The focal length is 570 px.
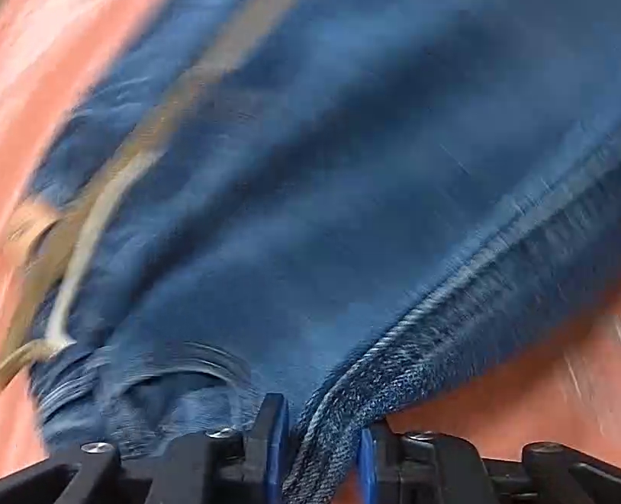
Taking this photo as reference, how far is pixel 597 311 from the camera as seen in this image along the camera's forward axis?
158 mm

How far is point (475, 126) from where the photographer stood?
194mm

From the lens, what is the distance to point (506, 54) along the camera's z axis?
199 mm

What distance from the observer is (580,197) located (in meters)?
0.15

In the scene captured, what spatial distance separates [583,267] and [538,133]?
0.05 metres

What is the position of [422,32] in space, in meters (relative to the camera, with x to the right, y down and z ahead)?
(0.046, -0.091, 0.222)

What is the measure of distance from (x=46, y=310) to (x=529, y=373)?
25.7 centimetres

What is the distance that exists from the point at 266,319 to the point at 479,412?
0.09 metres

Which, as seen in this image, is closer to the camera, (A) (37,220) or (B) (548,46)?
(B) (548,46)

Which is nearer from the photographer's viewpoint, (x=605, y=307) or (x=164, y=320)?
(x=605, y=307)

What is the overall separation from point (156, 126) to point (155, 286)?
0.12m

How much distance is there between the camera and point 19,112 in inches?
21.48

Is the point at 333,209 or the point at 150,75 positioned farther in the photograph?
the point at 150,75

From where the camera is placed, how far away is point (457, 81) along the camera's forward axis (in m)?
0.21

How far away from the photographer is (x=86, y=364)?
0.838 feet

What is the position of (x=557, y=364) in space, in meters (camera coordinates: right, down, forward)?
(0.076, 0.034, 0.162)

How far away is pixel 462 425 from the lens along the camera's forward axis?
16.6cm

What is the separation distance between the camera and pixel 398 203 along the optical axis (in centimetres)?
19.9

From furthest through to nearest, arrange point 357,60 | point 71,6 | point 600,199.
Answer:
point 71,6
point 357,60
point 600,199

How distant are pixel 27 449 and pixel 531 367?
0.30 m

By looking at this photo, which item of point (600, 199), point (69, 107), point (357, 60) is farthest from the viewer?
point (69, 107)

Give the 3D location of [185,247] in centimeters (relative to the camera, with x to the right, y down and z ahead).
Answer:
(-5.6, -0.2, 25.5)
